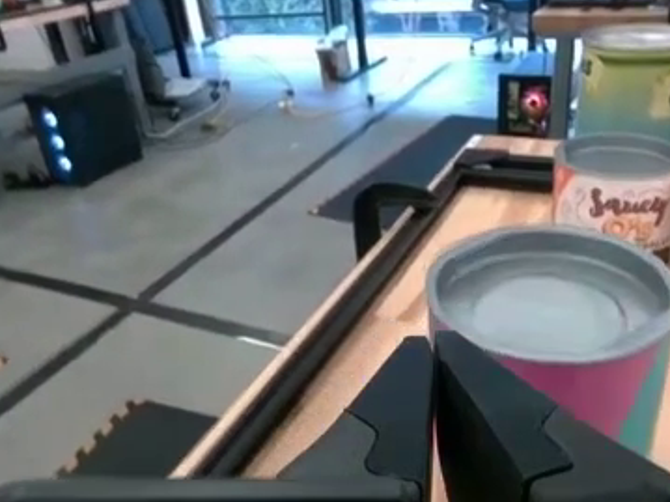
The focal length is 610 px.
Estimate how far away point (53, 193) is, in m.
3.135
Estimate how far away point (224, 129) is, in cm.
379.3
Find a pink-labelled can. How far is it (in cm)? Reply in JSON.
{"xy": [558, 295], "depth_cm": 16.0}
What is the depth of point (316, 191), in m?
2.863
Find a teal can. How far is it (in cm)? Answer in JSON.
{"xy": [641, 58], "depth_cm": 32.5}
